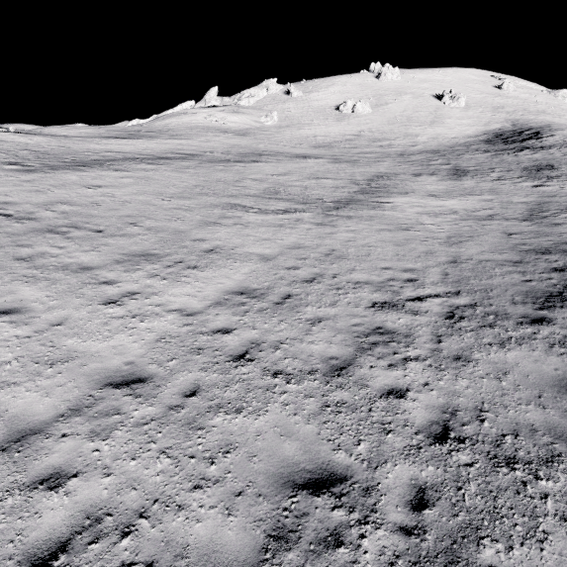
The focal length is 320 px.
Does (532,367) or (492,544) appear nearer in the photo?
(492,544)

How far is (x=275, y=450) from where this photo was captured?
5.17 m

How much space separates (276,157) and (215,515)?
111 ft

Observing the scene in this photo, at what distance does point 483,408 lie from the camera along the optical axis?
5.99m

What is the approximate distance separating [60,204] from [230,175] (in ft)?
37.9

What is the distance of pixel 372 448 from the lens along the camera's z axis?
5.26 m

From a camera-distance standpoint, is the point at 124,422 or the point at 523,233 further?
the point at 523,233

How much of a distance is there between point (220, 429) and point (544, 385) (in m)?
6.40

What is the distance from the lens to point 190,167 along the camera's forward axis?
24432 mm

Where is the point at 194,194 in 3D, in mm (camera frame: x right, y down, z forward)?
(-5130, -5148, 18022)

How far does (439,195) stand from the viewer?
2135 centimetres

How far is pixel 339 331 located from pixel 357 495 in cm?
387

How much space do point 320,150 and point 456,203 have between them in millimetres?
30177

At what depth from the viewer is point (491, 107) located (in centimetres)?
7523

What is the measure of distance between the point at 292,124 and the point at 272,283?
213ft

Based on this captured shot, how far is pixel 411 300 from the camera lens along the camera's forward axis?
31.1 ft

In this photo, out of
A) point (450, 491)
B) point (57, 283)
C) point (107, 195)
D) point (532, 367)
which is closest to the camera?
point (450, 491)

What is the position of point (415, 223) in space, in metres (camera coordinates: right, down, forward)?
(6.67, -3.09, 16.07)

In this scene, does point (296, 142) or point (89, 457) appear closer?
point (89, 457)

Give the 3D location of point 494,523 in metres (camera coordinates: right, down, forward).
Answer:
(2.78, 3.17, 4.30)

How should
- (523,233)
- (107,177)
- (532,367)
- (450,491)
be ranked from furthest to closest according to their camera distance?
(107,177) → (523,233) → (532,367) → (450,491)

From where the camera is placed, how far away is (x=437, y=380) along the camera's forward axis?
21.8ft

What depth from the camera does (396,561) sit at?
155 inches
